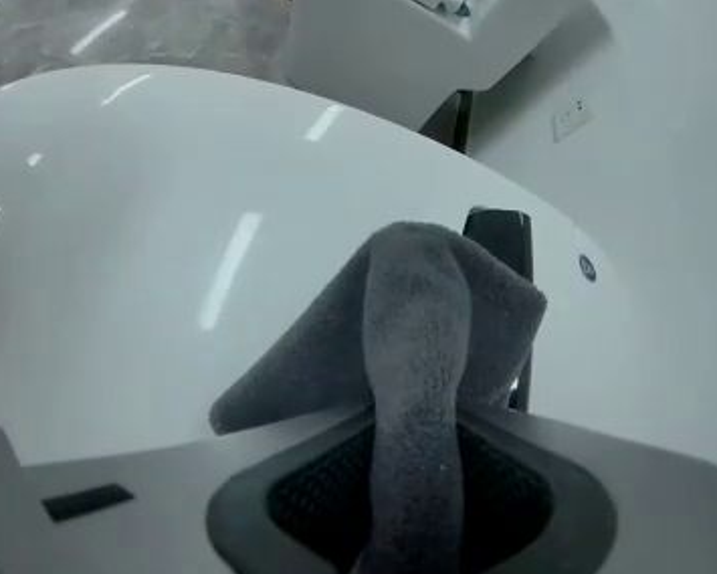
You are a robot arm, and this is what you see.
How far is the cloth located at (419, 328) away from pixel (251, 263)? Measure in m. A rough figure will do. Just the number.
0.09

Compared to pixel (400, 233), how much farther from the lens is pixel (677, 316)? Measure in m. A rough figure will do. Just the number.
0.08

is pixel (251, 263) behind the cloth located at (419, 328) depth-wise
Reply YES or NO.
YES

distance from camera to pixel (606, 288)? Measure in m. A rough figure will do. Just the number.
0.18

For this image, determine the depth of pixel (174, 389). Measure in m. A rough figure will do. Just the number.
0.12

At what distance from the camera does pixel (530, 162) appear? Measure in m. A rough figure will do. Just the number.
0.47

how far is it pixel (606, 288) to pixel (174, 389)
Measure in m. A rough figure will do. Just the number.
0.26

what is distance of pixel (402, 316) to the camera
Measure in m. A rough figure will do. Just the number.
0.10

